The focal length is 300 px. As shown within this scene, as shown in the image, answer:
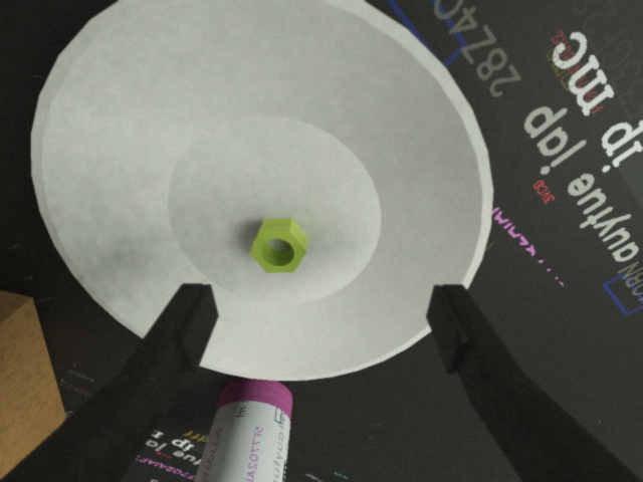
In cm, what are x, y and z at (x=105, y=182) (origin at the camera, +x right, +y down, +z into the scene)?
(-7.3, -2.0, 10.2)

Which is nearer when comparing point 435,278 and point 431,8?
point 431,8

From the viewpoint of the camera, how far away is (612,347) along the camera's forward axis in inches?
6.34

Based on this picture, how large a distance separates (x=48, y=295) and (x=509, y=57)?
218mm

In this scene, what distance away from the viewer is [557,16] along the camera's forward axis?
87mm

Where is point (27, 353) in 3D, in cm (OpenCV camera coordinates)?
(-15.2, 5.8, 15.6)

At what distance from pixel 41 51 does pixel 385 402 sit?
0.751ft

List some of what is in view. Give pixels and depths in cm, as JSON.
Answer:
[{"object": "nut", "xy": [277, 257], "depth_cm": 12.3}, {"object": "plate", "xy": [248, 146], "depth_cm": 10.4}]

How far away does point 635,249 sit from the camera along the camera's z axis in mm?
128

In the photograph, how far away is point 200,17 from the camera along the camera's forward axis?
0.240 feet

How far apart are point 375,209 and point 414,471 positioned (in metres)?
0.243

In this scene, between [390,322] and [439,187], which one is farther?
[390,322]

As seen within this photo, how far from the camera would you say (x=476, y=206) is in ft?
0.315

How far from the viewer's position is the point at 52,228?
0.103 m

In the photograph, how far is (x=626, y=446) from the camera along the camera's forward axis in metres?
0.216

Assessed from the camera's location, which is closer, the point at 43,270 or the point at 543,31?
the point at 543,31

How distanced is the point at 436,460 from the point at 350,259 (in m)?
0.208

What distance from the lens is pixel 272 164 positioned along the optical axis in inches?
4.23
